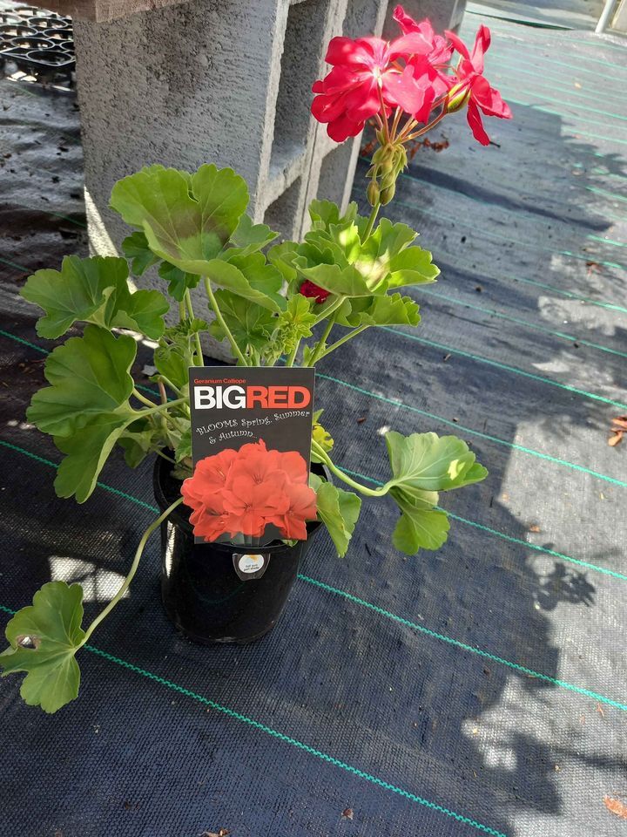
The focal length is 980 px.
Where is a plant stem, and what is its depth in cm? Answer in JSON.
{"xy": [131, 572], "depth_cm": 77.7}
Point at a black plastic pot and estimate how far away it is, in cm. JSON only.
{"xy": [221, 575], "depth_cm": 85.0}
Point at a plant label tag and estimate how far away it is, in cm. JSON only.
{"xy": [252, 450], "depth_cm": 72.8}
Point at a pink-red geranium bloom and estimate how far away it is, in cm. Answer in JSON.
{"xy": [373, 82], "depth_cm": 65.5}
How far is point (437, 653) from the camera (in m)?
0.978
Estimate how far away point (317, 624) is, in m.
0.973
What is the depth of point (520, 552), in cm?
112.2
